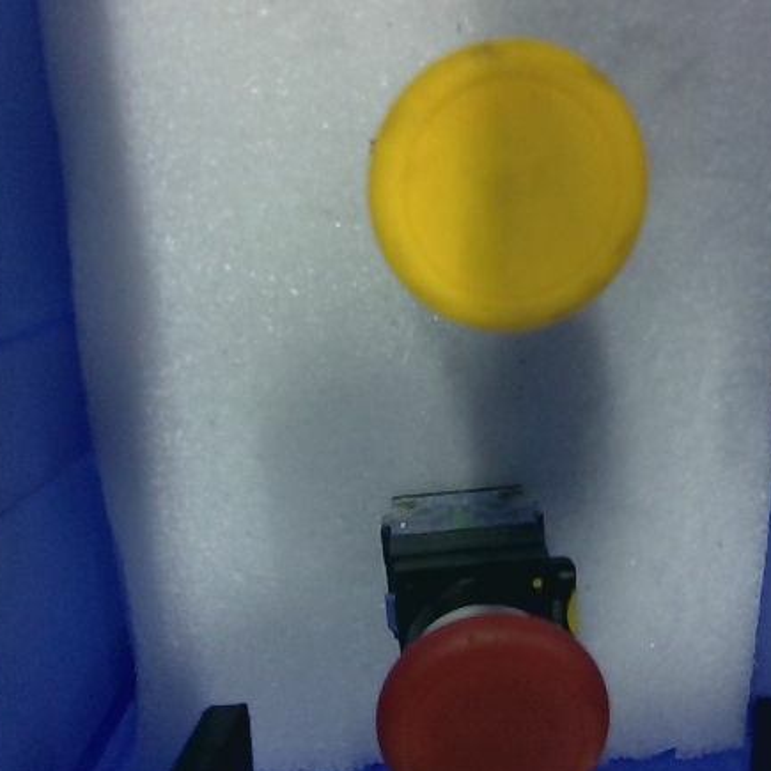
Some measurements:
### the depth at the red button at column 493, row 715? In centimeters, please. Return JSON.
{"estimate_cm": 13.1}

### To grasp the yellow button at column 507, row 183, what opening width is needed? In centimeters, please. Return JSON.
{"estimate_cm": 3.8}

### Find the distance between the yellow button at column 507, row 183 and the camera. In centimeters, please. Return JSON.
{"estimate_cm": 10.9}

